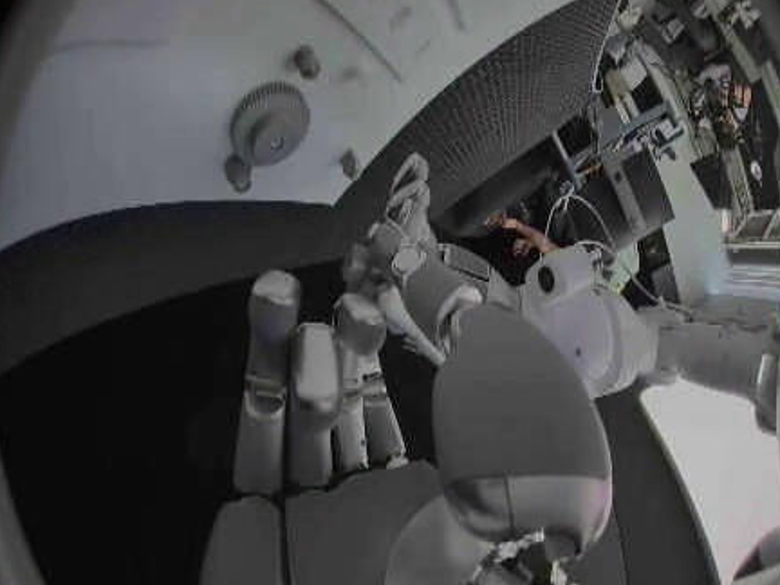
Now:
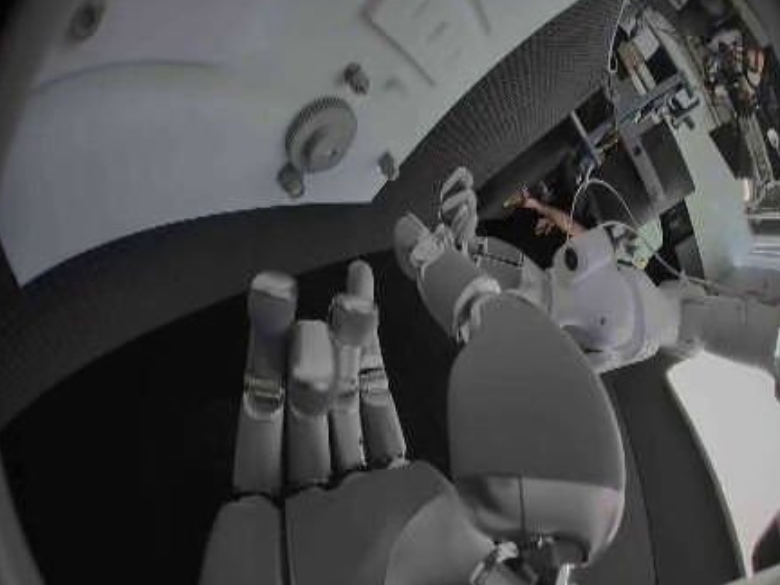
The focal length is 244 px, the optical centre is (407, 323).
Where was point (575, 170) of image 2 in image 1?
[555, 193]
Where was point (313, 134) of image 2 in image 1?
[258, 122]
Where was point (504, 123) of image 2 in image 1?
[482, 134]
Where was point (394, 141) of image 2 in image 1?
[357, 139]
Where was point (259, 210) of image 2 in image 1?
[207, 203]
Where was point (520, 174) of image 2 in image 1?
[500, 192]
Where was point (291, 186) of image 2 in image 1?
[236, 179]
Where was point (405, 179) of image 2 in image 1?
[373, 183]
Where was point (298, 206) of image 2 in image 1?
[248, 202]
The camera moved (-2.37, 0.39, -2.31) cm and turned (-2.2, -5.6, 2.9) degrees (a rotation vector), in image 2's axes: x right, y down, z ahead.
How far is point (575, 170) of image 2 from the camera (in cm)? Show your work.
Same point in image 1: (555, 193)
Lens distortion: too large to triangulate
Depth ≈ 115.0 cm
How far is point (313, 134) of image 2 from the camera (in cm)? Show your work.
Same point in image 1: (258, 122)
Lens distortion: too large to triangulate
Depth ≈ 15.4 cm
